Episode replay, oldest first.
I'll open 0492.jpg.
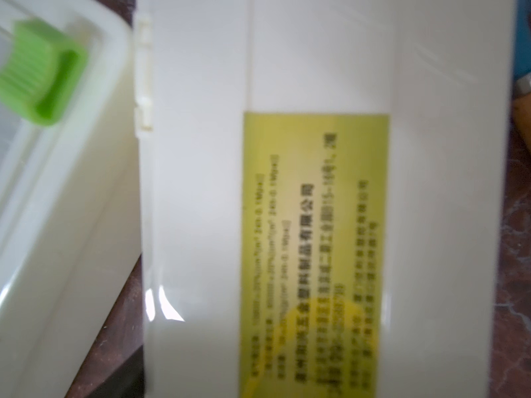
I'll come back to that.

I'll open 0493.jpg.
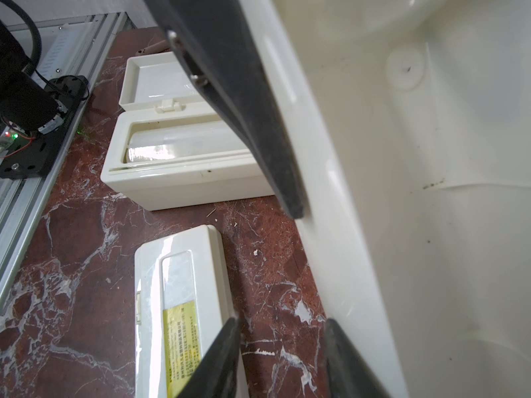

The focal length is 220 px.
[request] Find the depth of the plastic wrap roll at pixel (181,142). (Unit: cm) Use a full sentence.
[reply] In camera coordinates, the plastic wrap roll at pixel (181,142) has a depth of 25 cm.
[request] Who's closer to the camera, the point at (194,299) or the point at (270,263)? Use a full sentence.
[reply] When the point at (194,299) and the point at (270,263) are compared by distance to the camera, the closer is the point at (194,299).
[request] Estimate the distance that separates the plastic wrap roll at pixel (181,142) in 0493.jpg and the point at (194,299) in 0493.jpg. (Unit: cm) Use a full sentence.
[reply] The plastic wrap roll at pixel (181,142) in 0493.jpg and the point at (194,299) in 0493.jpg sit about 15 cm from each other.
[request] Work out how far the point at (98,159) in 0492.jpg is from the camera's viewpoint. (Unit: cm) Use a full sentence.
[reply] The picture puts the point at (98,159) in 0492.jpg at a depth of 7 cm.
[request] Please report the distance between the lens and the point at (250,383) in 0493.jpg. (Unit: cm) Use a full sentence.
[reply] In camera coordinates, the point at (250,383) in 0493.jpg has a depth of 21 cm.
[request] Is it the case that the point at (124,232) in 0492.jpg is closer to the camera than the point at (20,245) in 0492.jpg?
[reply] no
